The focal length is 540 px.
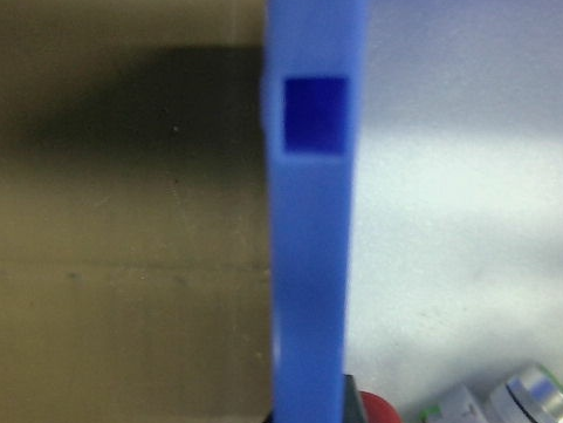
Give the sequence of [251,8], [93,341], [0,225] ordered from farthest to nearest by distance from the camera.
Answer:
[93,341], [0,225], [251,8]

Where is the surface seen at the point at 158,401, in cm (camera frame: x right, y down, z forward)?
(-7.5, 11.6, 32.6)

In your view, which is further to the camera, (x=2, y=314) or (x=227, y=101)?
(x=2, y=314)

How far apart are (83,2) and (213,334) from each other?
18.8 cm

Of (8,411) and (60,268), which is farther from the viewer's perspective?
(8,411)

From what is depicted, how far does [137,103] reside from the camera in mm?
274

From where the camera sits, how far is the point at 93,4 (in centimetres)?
26.0

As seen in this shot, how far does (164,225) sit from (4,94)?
0.103 metres

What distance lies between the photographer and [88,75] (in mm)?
269

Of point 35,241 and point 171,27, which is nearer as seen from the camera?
point 171,27

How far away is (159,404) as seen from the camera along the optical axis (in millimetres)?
326

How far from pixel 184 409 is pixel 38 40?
0.223 metres

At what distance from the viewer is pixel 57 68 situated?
0.268 m

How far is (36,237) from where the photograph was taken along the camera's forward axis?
0.292 metres

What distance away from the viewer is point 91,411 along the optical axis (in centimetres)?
32.6

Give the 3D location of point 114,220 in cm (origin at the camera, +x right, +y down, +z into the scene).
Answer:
(-9.1, 0.5, 29.1)

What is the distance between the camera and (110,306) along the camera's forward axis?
306mm

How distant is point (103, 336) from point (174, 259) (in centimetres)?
6.6

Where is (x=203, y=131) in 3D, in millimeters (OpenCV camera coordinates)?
(-40, -41, 279)

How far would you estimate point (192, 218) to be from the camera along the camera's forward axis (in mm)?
292

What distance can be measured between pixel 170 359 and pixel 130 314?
3.7 cm

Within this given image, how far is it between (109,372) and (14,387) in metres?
0.060

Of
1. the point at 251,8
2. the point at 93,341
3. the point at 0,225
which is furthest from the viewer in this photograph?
the point at 93,341
